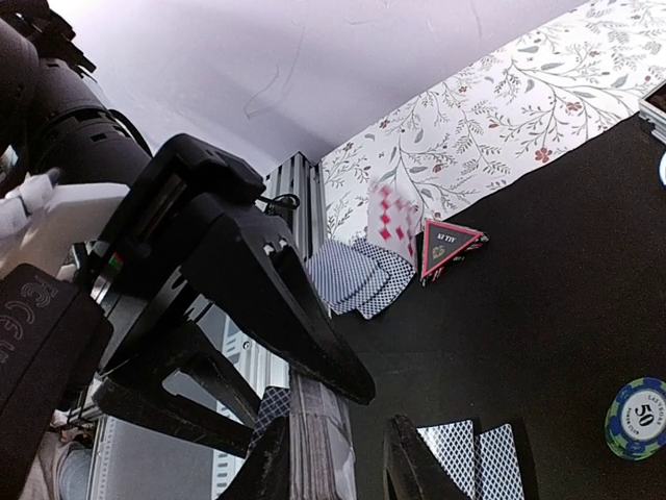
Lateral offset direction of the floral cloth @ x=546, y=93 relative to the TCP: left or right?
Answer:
right
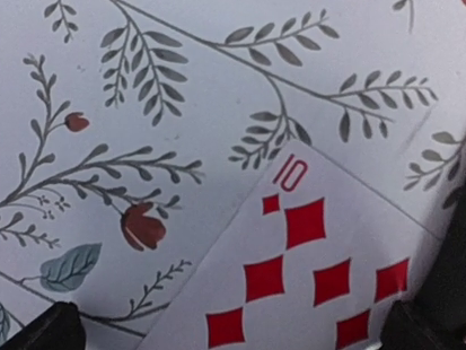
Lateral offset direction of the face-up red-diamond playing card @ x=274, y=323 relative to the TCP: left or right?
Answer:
right
